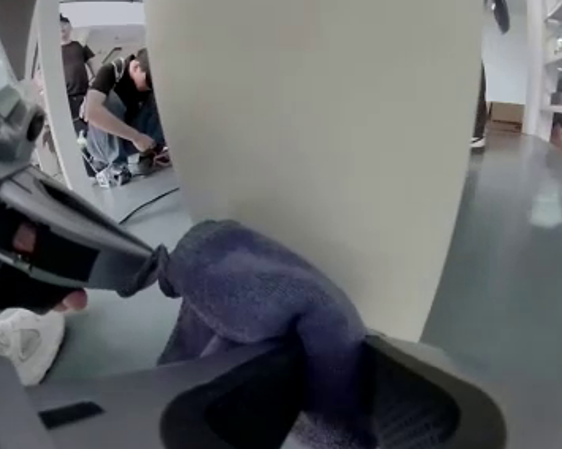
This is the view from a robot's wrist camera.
more remote of pixel [527, 154] and pixel [491, 40]: pixel [491, 40]
farther of pixel [111, 207] and pixel [347, 389]: pixel [111, 207]
depth to pixel [385, 378]: 8 centimetres
pixel [124, 154] depth (from camera): 132 centimetres
3D dist pixel [491, 40] to pixel [385, 378]: 603 centimetres
